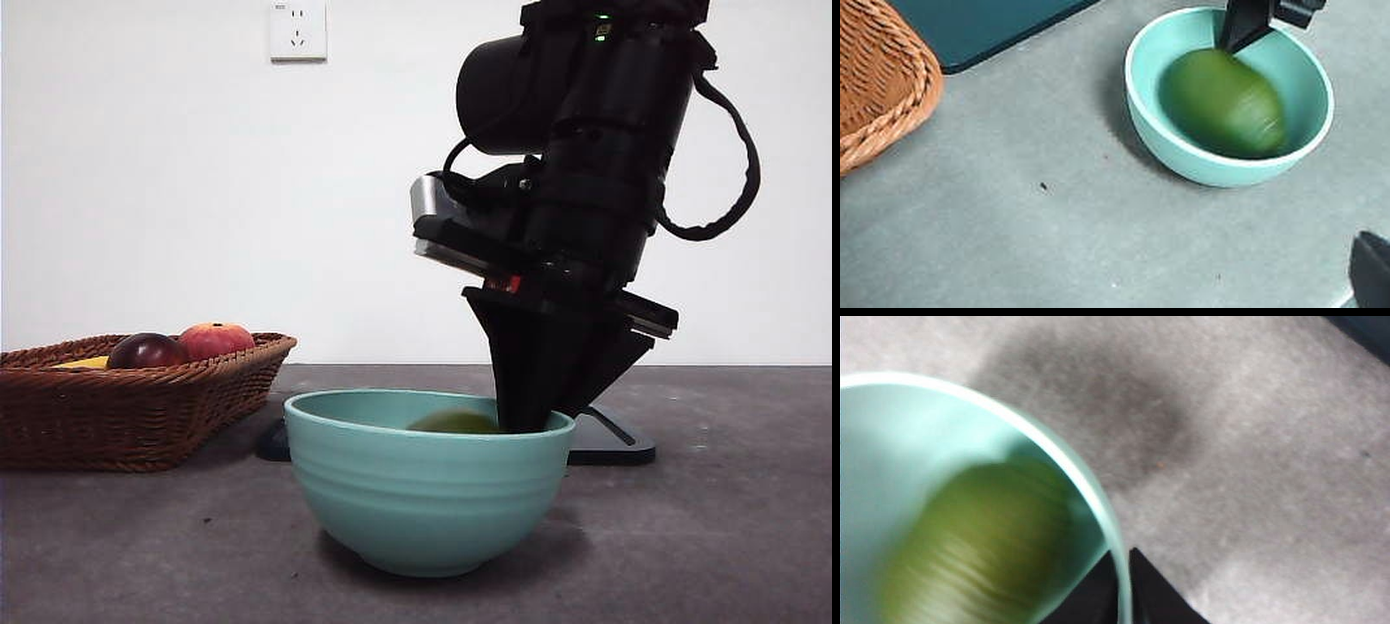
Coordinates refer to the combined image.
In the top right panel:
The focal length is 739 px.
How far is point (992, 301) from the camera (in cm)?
39.6
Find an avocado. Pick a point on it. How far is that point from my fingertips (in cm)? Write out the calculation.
Where the fingertips would meet: at (1086, 256), depth ≈ 12.3 cm
Avocado: at (1224, 103), depth ≈ 42.5 cm
Ahead = object depth − fingertip depth = 42.5 − 12.3 = 30.2 cm
Right of the fingertips ≈ 8.1 cm
Down from the fingertips ≈ -1.5 cm
Distance = √(ahead² + right² + down²) = √(30.2² + 8.1² + (-1.5)²) = 31.3 cm
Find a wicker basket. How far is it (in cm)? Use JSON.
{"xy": [858, 97], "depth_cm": 45.1}
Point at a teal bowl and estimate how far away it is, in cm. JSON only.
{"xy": [1301, 154], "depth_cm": 39.9}
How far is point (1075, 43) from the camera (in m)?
0.506
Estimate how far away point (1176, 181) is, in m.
0.449
